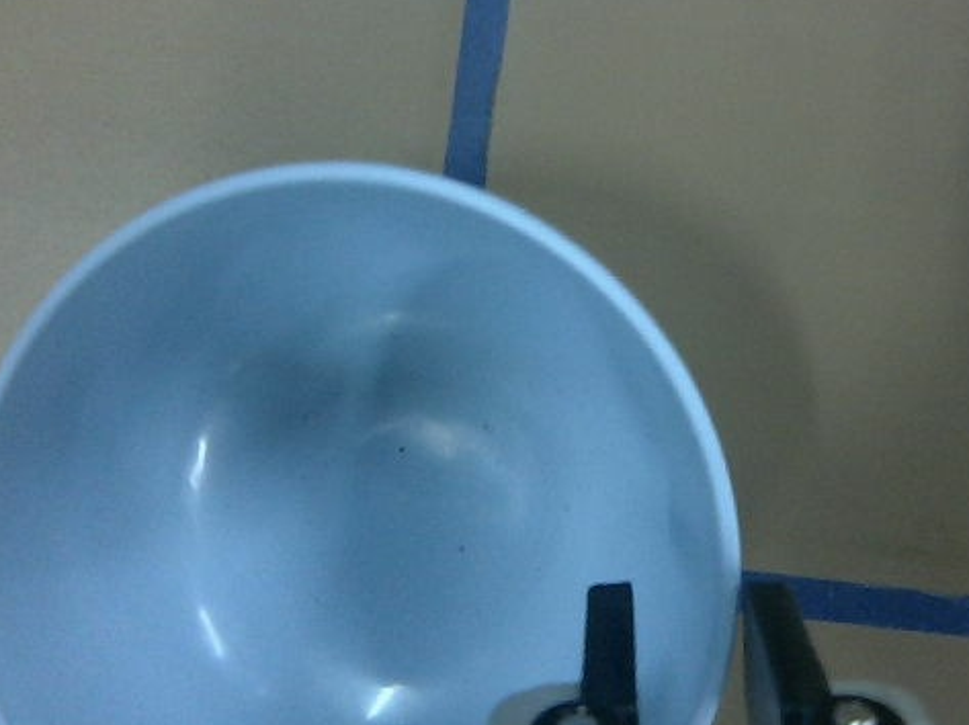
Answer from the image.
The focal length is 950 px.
Relative to the gripper, where exactly is the blue bowl @ (341, 484): left/right, above/below, ahead/behind (centimeters)?
Answer: Left: 7 cm; up: 1 cm; forward: 4 cm
